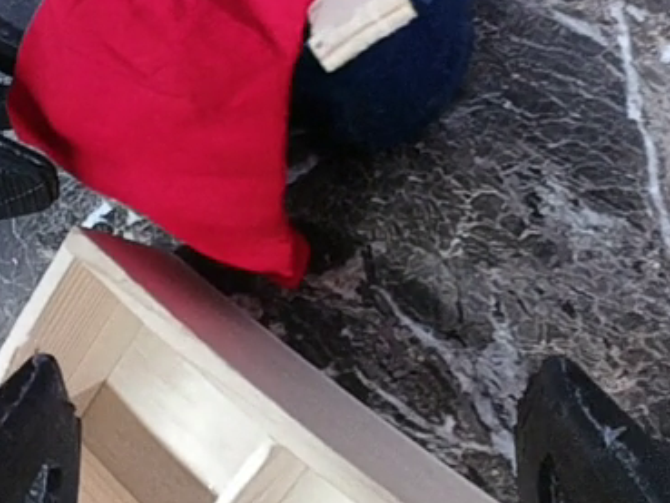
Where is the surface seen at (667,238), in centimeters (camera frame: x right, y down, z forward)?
(9.7, -0.2, 16.4)

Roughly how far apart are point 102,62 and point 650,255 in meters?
0.15

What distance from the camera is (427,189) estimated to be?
0.19m

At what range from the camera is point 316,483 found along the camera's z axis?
18.4 centimetres

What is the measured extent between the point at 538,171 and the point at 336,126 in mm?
62

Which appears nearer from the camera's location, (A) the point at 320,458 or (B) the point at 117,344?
(A) the point at 320,458

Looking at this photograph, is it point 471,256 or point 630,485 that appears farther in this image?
point 471,256

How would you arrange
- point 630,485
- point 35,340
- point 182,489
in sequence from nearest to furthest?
point 630,485 < point 35,340 < point 182,489

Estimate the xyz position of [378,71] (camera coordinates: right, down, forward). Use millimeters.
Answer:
(10, -41, 137)

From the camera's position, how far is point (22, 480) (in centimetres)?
6.4

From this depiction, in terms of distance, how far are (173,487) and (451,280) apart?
11.5cm

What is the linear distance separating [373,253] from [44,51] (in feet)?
0.36

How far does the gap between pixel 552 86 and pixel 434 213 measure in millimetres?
54

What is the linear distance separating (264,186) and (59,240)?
13.2 centimetres

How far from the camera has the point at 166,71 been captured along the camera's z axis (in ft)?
0.38

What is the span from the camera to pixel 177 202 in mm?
141

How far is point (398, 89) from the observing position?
0.498 ft

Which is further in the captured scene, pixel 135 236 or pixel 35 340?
pixel 135 236

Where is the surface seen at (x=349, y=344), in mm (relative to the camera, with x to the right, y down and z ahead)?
(4, 28, 188)

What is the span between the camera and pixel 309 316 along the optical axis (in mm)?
193

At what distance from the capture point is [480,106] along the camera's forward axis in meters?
0.19

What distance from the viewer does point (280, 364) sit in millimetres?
171

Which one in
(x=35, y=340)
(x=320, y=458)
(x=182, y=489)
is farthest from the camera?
(x=182, y=489)
